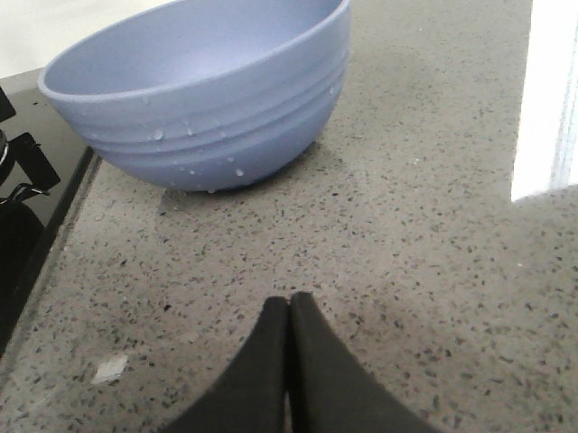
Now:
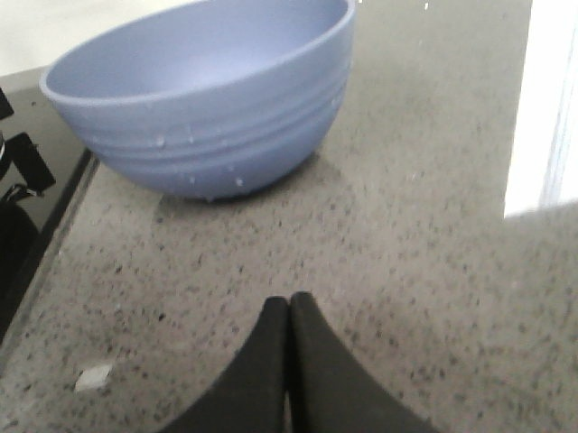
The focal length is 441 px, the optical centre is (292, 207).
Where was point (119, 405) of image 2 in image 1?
[127, 394]
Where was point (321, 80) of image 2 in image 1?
[319, 66]
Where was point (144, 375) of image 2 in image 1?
[152, 364]
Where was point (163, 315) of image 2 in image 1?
[169, 305]
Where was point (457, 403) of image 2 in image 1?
[464, 382]
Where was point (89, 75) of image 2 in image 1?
[89, 71]
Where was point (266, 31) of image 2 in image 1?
[264, 21]
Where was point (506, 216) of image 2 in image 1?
[511, 197]
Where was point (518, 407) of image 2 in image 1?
[526, 384]
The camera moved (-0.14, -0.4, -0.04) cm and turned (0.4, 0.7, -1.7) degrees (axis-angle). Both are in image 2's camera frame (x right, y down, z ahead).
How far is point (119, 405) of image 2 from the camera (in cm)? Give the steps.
In image 1: (127, 394)
Lens distortion: small
Corrected for the turn = (127, 394) rotated by (-0.4, -0.7, 1.7) degrees = (115, 393)
Disparity in y = 393 − 405 = -12 px
Pixels from centre = 393 − 207 = 186 px
Depth = (focal length × move down − pixels from centre × move ahead) / disparity = (441 × (-0.4) − 186 × (-0.04)) / (-12) = (-176.4 − (-7.44)) / (-12) = -168.96 / (-12) = 14.1 cm
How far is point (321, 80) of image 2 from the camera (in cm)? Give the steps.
In image 1: (319, 66)
Lens distortion: small
Corrected for the turn = (319, 66) rotated by (-0.4, -0.7, 1.7) degrees = (318, 70)
Disparity in y = 70 − 80 = -10 px
Pixels from centre = 70 − 207 = -137 px
Depth = (focal length × move down − pixels from centre × move ahead) / disparity = (441 × (-0.4) − (-137) × (-0.04)) / (-10) = (-176.4 − 5.48) / (-10) = -181.88 / (-10) = 18.2 cm
